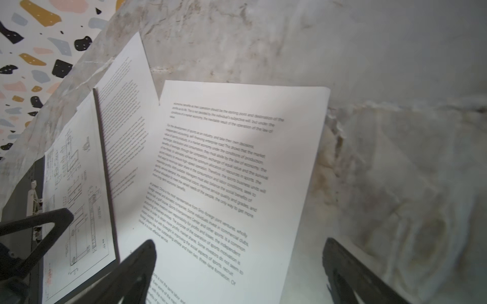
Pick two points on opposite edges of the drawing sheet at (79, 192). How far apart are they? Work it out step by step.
Physical size ~ 29.5 cm
Edge pixels: (78, 285), (80, 107)
Size in the image = sqrt((80 - 78)**2 + (285 - 107)**2) = 178 px
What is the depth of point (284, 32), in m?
0.163
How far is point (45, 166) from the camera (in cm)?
37.7
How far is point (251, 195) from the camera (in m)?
0.150
